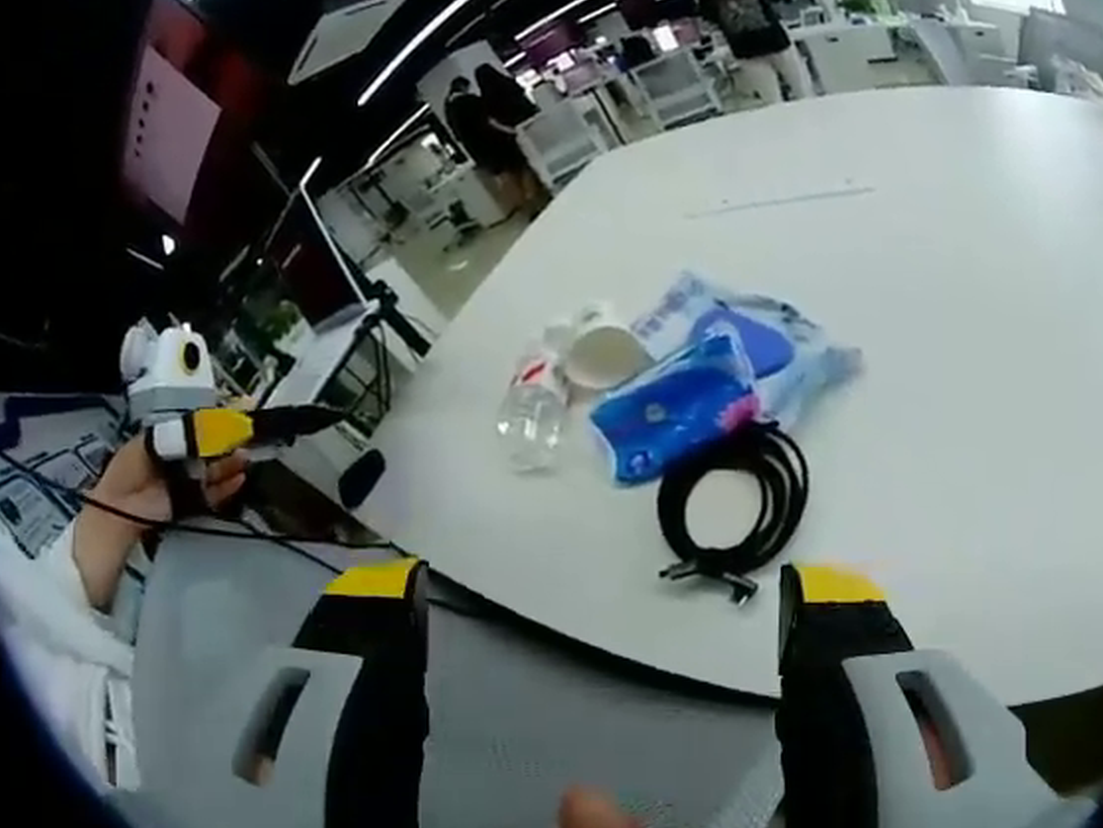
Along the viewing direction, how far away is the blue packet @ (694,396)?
32.8 centimetres
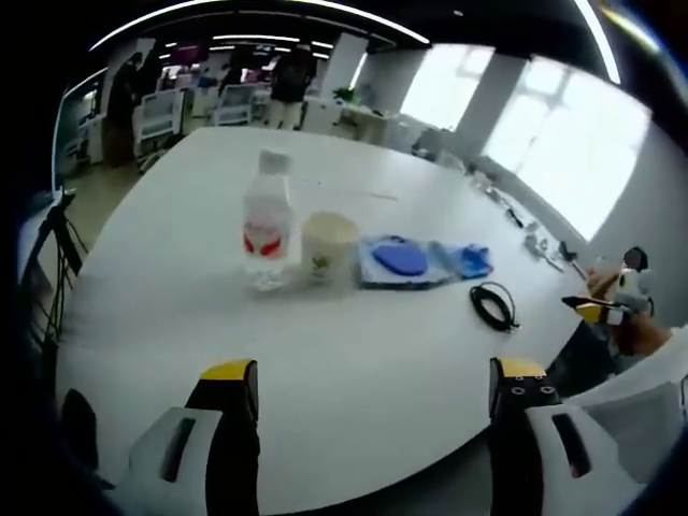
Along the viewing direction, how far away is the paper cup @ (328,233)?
27.8 centimetres
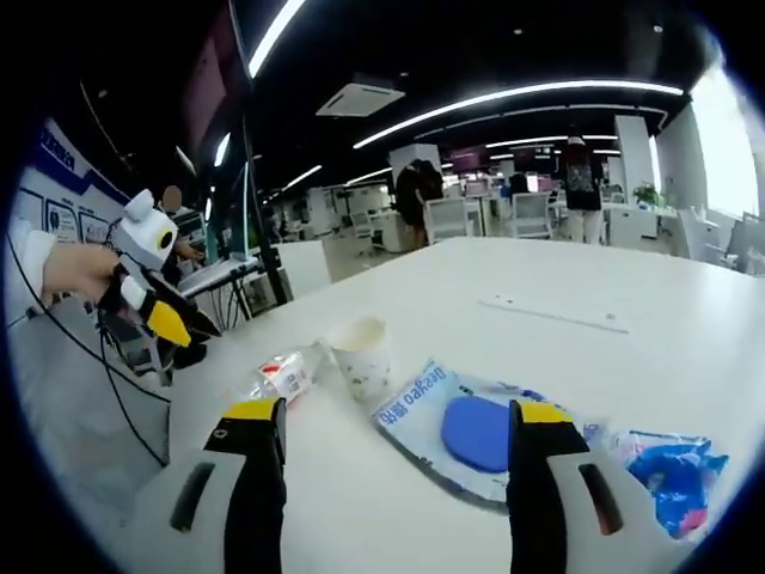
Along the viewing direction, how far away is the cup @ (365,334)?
28.0 centimetres
